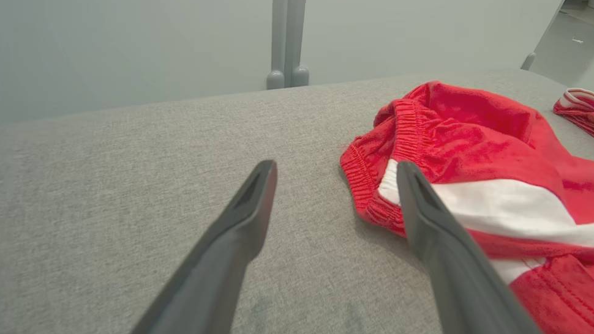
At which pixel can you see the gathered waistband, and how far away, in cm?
[406,122], 18.9 cm

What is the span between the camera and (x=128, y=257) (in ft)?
0.558

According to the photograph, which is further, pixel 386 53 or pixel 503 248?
pixel 386 53

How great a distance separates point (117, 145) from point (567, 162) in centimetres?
32.0

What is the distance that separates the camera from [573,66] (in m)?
1.761

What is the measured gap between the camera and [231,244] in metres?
0.077

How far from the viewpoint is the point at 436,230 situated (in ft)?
0.238

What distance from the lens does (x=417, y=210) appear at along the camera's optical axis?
79mm

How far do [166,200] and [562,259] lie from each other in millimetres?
222

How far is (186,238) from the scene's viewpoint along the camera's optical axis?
7.10 inches

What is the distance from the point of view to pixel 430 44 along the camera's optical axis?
2.549ft

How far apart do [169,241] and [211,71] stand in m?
0.492

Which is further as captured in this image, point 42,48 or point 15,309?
point 42,48

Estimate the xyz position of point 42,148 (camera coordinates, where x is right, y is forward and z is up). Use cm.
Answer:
(-19.1, 23.6, 1.4)

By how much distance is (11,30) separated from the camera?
442 mm

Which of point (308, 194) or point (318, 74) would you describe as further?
point (318, 74)

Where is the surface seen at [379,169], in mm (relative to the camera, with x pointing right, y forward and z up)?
(59, 206, -1)

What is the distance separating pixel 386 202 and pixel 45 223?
0.649 ft
